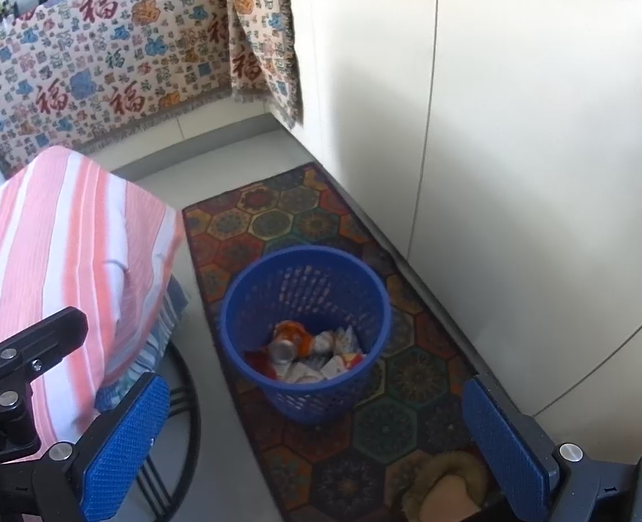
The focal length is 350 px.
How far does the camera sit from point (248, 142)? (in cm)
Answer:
about 132.2 cm
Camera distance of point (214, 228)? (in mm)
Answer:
about 1010 mm
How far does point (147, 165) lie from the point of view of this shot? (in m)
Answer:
about 1.189 m
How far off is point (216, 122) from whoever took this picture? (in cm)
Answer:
about 120.5 cm
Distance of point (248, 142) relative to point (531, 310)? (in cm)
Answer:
about 120.0 cm
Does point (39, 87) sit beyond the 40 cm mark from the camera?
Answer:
yes
